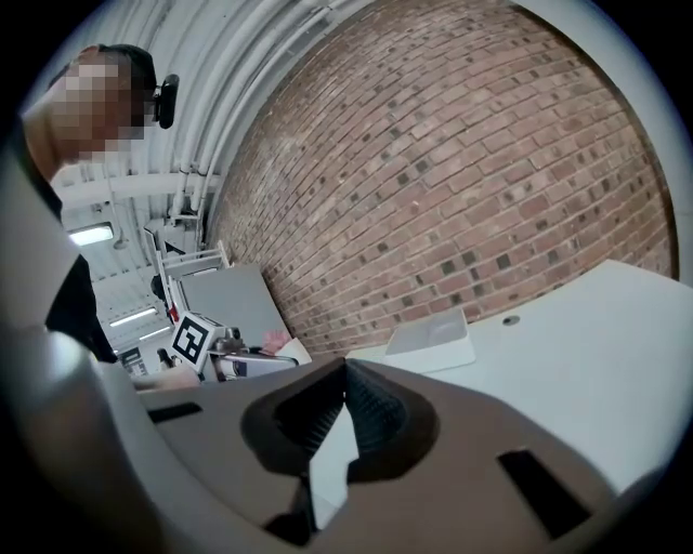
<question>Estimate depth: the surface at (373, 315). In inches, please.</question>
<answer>28.6 in</answer>
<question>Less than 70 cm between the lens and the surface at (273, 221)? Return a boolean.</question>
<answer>false</answer>
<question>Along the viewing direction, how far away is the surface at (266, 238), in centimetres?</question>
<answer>101.5 cm</answer>
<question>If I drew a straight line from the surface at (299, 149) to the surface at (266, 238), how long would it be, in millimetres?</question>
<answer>589 mm</answer>
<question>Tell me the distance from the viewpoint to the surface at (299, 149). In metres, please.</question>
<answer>0.711 m</answer>
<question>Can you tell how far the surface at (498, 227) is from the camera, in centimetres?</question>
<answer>39.9 cm</answer>
